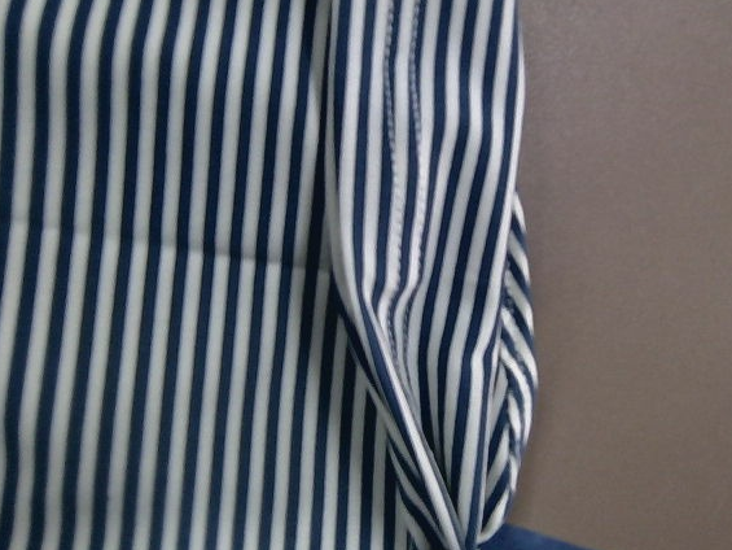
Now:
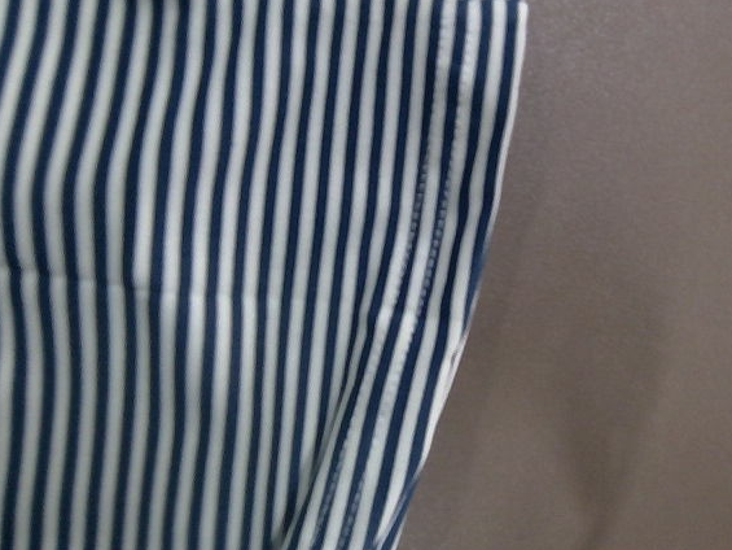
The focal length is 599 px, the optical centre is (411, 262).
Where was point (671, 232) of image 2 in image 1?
out of view
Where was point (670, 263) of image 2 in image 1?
out of view
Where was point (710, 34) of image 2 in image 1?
out of view
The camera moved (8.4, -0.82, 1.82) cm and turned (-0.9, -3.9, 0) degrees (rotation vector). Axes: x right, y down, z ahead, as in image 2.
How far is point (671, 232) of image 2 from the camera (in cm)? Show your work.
In image 1: out of view, so can't triangulate
Estimated depth: about 16.7 cm
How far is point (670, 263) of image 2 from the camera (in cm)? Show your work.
In image 1: out of view, so can't triangulate
Estimated depth: about 16.7 cm
